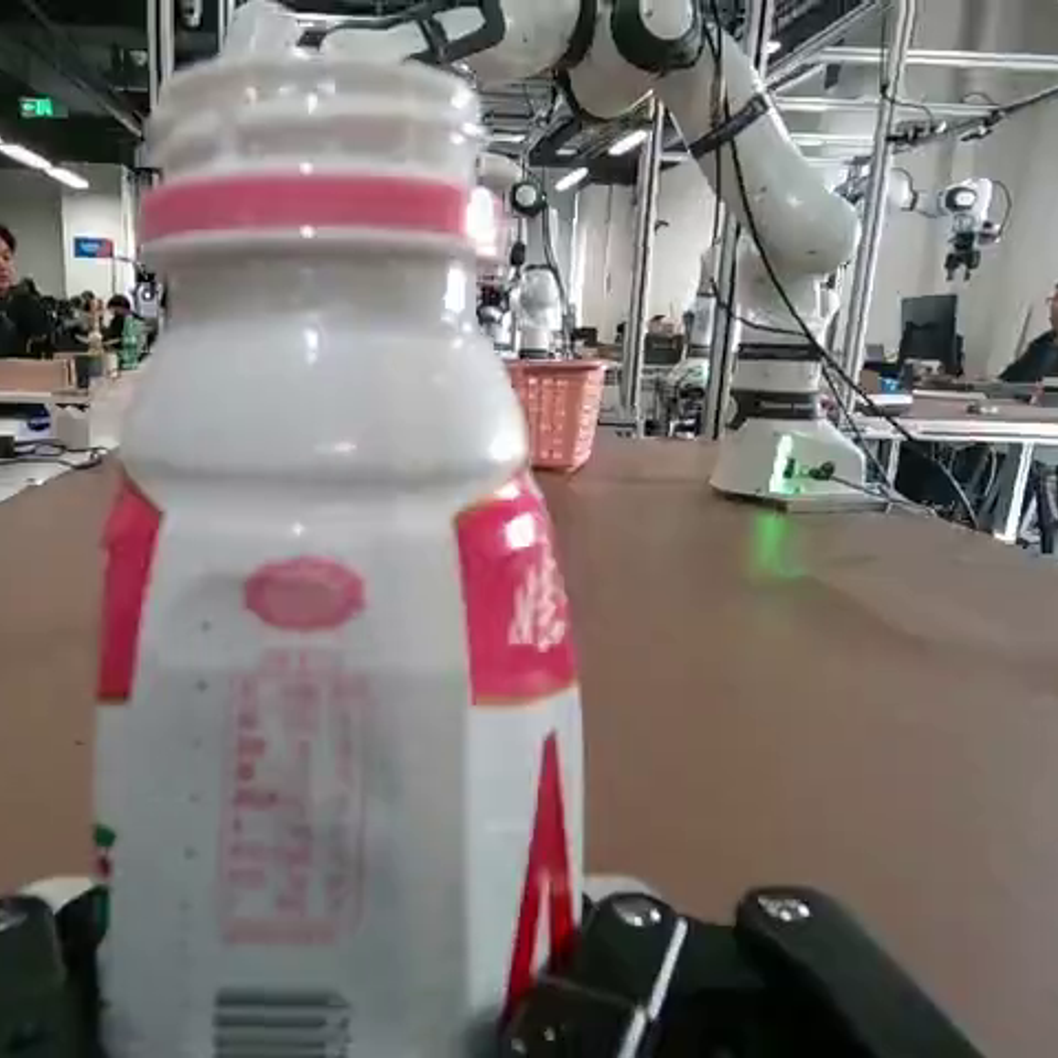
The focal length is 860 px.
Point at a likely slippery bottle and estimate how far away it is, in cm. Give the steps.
Pixel: (340, 721)
Edge pixels: (109, 556), (552, 556)
Size in the image = 552 - 109 = 443 px
True size ≈ 4.7 cm
Distance = focal length · true size / size in the image = 860 · 4.7 / 443 = 9.1 cm
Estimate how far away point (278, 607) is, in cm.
8.4
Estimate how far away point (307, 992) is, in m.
0.086
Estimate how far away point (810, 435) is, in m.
1.131
